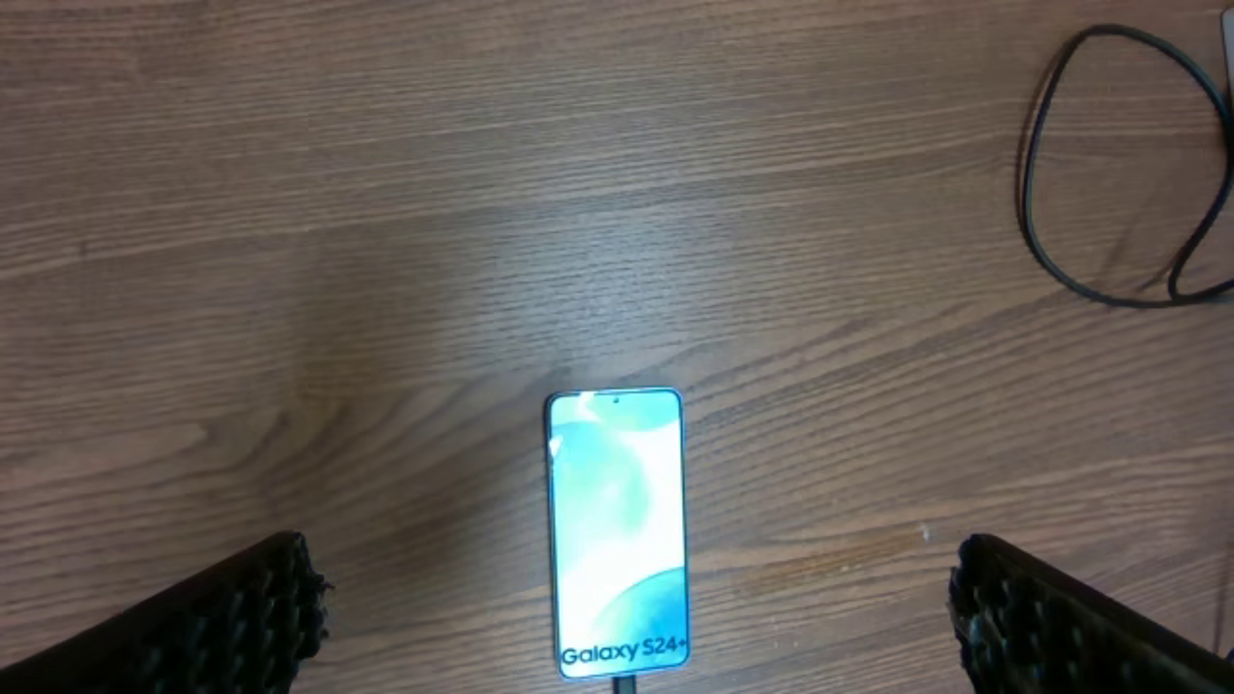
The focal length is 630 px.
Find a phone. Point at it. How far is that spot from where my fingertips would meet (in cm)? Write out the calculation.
Where the fingertips would meet: at (612, 570), depth ≈ 9.5 cm
Phone: at (614, 430), depth ≈ 34.2 cm
Ahead = object depth − fingertip depth = 34.2 − 9.5 = 24.7 cm
Right of the fingertips ≈ -0.2 cm
Down from the fingertips ≈ 1.1 cm
Distance = √(ahead² + right² + down²) = √(24.7² + (-0.2)² + 1.1²) = 24.7 cm
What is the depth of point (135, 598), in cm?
30.7
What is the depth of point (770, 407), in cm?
36.9
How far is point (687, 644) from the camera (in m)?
0.352
